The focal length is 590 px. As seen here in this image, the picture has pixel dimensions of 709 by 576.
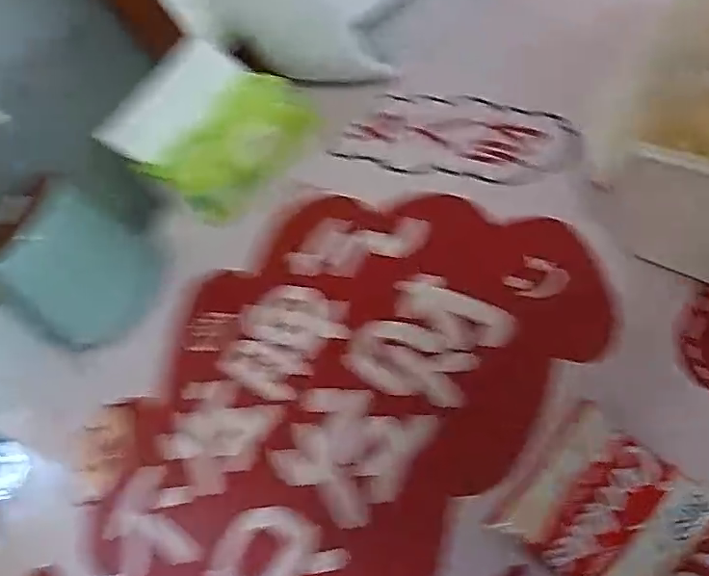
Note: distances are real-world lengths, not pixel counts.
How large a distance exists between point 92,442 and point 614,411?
36.1 cm

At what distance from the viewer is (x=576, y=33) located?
0.433m

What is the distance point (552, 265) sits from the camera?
304 mm

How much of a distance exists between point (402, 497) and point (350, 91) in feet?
1.251

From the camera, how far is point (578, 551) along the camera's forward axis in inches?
7.73

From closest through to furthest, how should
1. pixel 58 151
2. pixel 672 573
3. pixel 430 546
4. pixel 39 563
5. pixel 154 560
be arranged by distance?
pixel 672 573
pixel 430 546
pixel 154 560
pixel 39 563
pixel 58 151

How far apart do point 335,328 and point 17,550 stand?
0.319m

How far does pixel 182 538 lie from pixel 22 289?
24.3cm

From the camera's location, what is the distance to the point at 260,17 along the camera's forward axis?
482mm

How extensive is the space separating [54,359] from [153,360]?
0.353ft

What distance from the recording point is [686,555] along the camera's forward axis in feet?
0.603

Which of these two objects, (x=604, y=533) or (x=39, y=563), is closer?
(x=604, y=533)

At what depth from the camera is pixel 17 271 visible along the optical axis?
0.405 metres

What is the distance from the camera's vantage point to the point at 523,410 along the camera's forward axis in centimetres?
26.0

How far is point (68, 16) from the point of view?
0.477 m

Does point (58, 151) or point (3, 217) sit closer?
point (3, 217)

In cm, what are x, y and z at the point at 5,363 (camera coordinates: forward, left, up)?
(41.4, 28.0, -4.4)

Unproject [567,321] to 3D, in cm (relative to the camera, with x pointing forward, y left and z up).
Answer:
(27.8, -10.4, -1.4)

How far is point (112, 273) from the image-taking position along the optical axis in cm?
45.3

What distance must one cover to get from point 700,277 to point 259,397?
0.826 ft

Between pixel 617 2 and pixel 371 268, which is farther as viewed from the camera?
pixel 617 2

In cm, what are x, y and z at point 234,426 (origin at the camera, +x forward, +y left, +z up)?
(34.2, 7.2, -8.0)

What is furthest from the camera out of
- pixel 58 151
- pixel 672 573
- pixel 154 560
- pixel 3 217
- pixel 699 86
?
pixel 58 151
